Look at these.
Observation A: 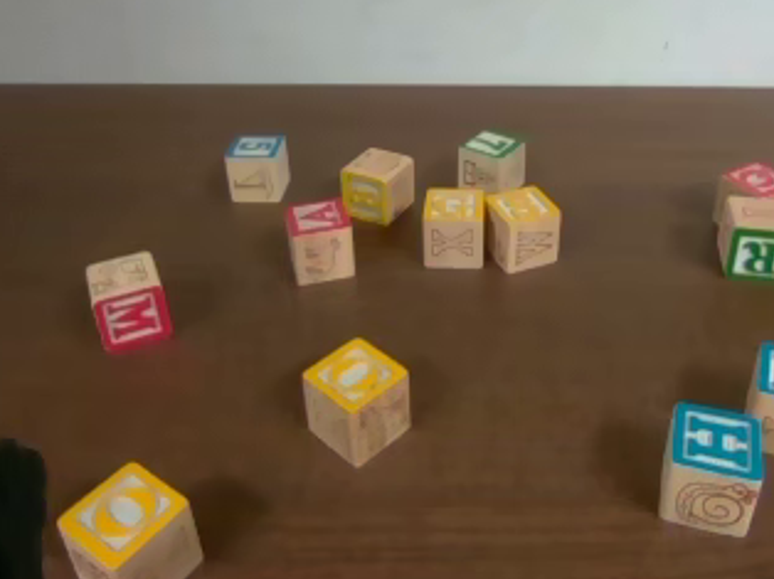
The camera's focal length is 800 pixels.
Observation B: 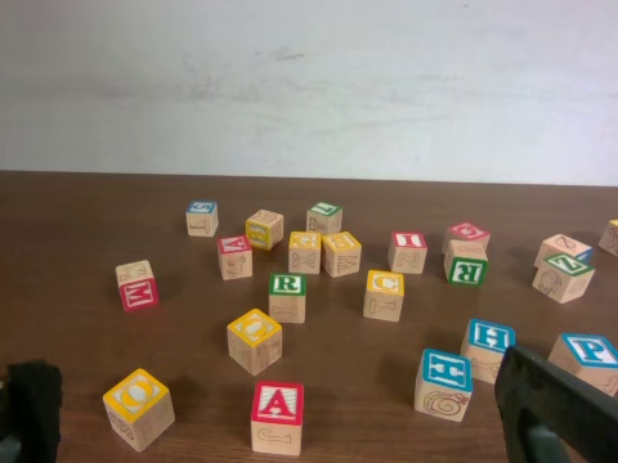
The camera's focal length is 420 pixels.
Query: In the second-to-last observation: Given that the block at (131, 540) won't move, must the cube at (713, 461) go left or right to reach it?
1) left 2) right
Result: 1)
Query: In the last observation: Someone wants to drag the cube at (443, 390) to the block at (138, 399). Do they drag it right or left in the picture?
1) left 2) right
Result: 1)
